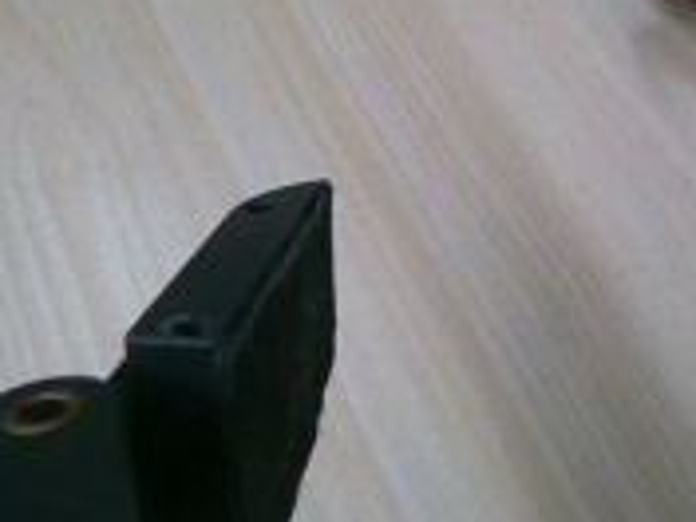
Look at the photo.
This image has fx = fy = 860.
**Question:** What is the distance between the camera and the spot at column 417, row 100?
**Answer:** About 7.3 inches.

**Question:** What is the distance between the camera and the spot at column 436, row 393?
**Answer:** About 6.6 inches.

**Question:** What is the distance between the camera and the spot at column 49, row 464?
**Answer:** About 2.7 inches.

